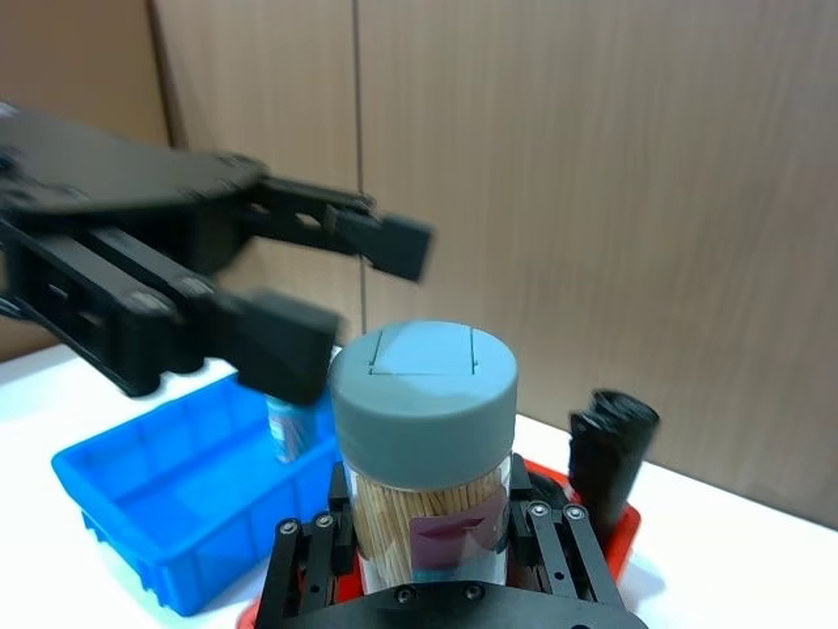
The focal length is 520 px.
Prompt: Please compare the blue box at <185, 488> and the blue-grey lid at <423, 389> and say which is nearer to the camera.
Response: The blue-grey lid is nearer.

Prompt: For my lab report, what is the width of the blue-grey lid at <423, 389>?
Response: About 3.9 cm.

